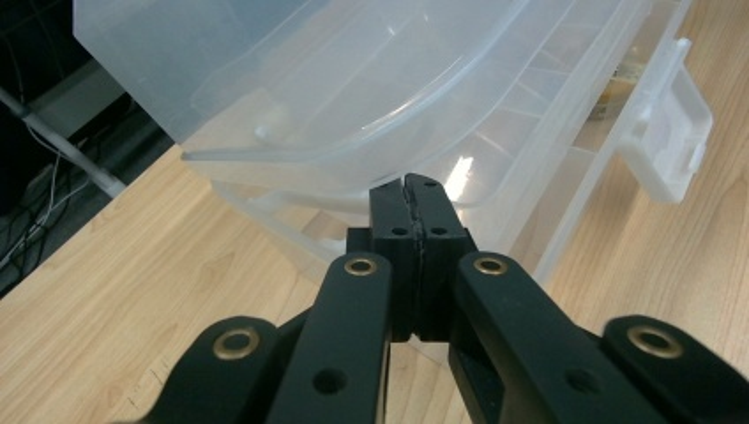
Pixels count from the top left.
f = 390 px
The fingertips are 0.145m off the table.
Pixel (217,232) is 0.000m above the table.
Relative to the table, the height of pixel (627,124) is 0.094m.
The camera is 0.236m above the table.
